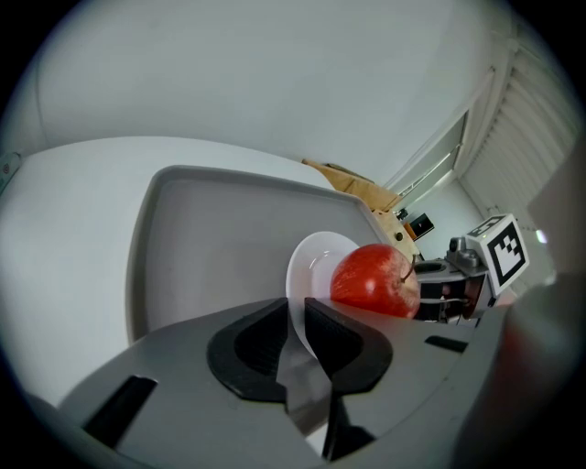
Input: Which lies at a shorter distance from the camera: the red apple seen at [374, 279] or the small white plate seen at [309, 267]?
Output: The red apple
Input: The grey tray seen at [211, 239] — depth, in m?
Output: Roughly 0.116 m
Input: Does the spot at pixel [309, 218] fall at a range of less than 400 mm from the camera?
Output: Yes
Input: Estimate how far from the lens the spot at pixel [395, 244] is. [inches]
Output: Roughly 48.7 in
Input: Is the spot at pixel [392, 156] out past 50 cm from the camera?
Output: Yes
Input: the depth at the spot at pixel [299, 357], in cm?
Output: Roughly 10.5 cm
